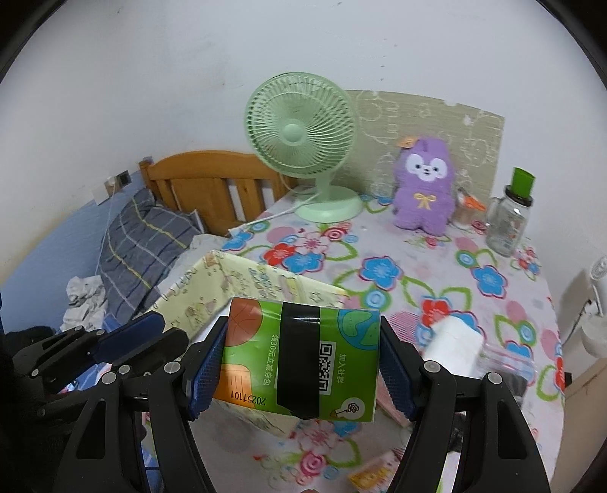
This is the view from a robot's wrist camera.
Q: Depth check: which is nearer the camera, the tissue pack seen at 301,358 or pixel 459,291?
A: The tissue pack seen at 301,358 is nearer.
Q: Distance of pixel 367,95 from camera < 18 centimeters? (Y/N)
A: N
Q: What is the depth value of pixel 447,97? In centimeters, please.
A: Roughly 35.6 centimeters from the viewpoint.
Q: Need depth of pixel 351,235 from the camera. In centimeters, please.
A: Estimated at 47.9 centimeters.
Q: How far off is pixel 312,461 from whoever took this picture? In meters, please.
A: 0.180 meters from the camera.
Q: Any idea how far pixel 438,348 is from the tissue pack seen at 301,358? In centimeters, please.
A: Roughly 23.2 centimeters in a straight line.
